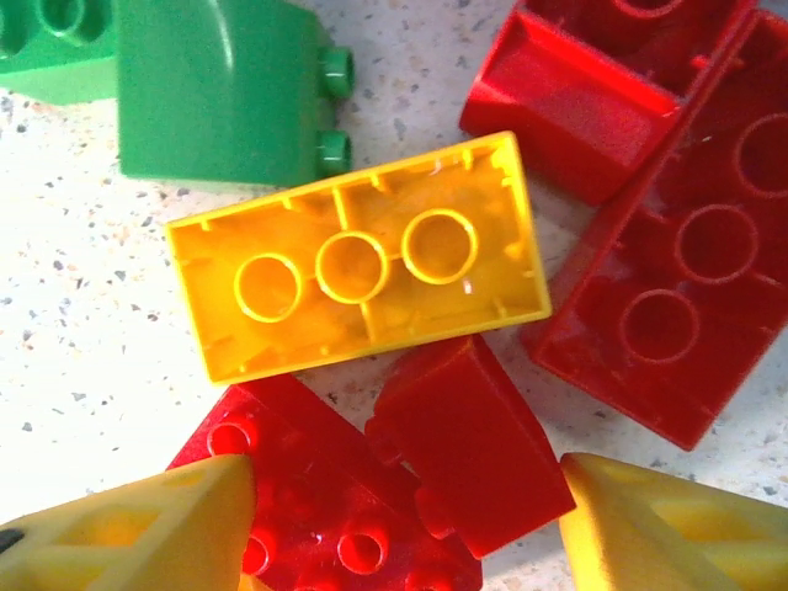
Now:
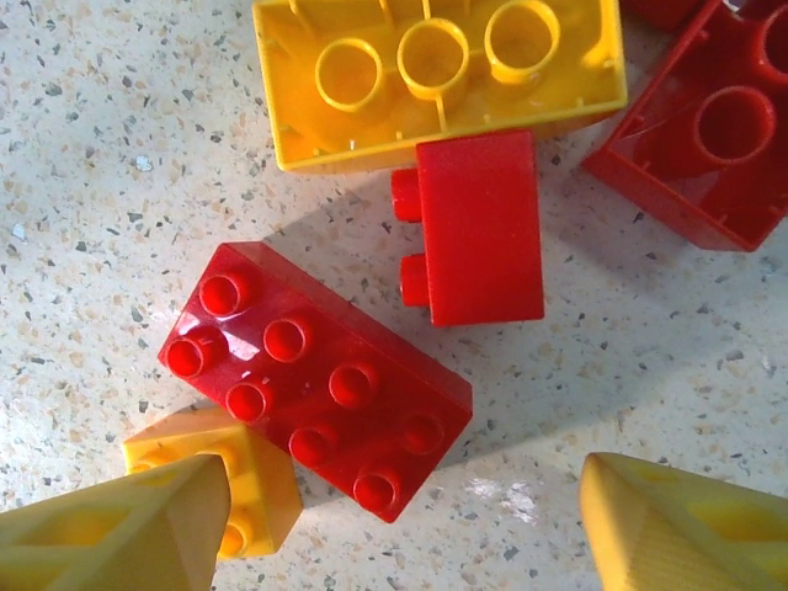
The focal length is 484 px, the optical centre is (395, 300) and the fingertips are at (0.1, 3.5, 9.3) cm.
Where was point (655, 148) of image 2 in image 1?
[589, 338]
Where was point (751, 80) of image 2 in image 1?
[673, 278]
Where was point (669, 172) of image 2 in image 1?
[604, 363]
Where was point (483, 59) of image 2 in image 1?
[403, 263]
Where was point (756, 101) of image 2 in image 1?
[678, 303]
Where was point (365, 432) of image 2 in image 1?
out of view
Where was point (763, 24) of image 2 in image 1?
[679, 227]
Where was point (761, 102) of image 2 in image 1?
[683, 304]
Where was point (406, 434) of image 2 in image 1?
out of view
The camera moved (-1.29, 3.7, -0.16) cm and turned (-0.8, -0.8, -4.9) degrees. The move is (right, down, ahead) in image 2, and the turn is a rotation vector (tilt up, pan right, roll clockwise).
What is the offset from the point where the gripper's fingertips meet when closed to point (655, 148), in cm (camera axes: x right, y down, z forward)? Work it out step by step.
Same point in image 1: (589, 338)
Lens distortion: small
With the camera's turn undone = (589, 338) rotated by (0.8, 0.8, 4.9) degrees = (593, 348)
Shift in y = 348 − 148 = 200 px
Pixels from centre = 348 − 300 = 48 px
Depth = (focal length × move down − pixels from centre × move ahead) / shift = (484 × 3.7 − 48 × (-0.16)) / 200 = (1790.8 − (-7.68)) / 200 = 1798.48 / 200 = 9.0 cm
Right of the camera = (x − centre x) × depth / focal length = (655 − 395) × 9.0 / 484 = 4.8 cm
Down from the camera = (y − centre y) × depth / focal length = (148 − 300) × 9.0 / 484 = -2.8 cm
From the fingertips = (right, down, depth) − fingertips = (4.8, -2.8, 9.0) − (0.1, 3.5, 9.3) = (4.7, -6.3, -0.3) cm
Would the fingertips close on that exact spot? no
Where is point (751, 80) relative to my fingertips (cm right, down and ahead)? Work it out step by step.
Same point in image 1: (673, 278)
Lens distortion: small
With the camera's turn undone = (673, 278) rotated by (0.8, 0.8, 4.9) degrees = (683, 295)
Shift in y = 295 − 80 = 215 px
Pixels from centre = 295 − 300 = -5 px
Depth = (focal length × move down − pixels from centre × move ahead) / shift = (484 × 3.7 − (-5) × (-0.16)) / 215 = (1790.8 − 0.8) / 215 = 1790 / 215 = 8.3 cm
Right of the camera = (x − centre x) × depth / focal length = (751 − 395) × 8.3 / 484 = 6.1 cm
Down from the camera = (y − centre y) × depth / focal length = (80 − 300) × 8.3 / 484 = -3.8 cm
From the fingertips = (right, down, depth) − fingertips = (6.1, -3.8, 8.3) − (0.1, 3.5, 9.3) = (6.0, -7.3, -1.0) cm
Would the fingertips close on that exact spot? no
